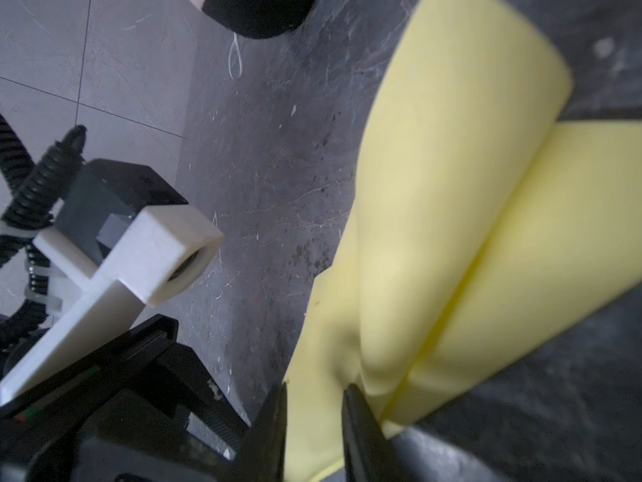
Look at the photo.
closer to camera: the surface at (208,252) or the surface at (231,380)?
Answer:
the surface at (208,252)
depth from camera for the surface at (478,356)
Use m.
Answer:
0.066 m
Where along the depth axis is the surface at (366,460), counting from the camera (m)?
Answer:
0.061 m
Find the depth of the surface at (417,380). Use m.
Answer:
0.076 m
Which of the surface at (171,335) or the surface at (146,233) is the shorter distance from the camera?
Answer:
the surface at (146,233)
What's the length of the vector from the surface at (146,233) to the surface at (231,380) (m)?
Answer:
0.142 m
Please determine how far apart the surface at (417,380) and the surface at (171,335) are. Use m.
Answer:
0.146 m
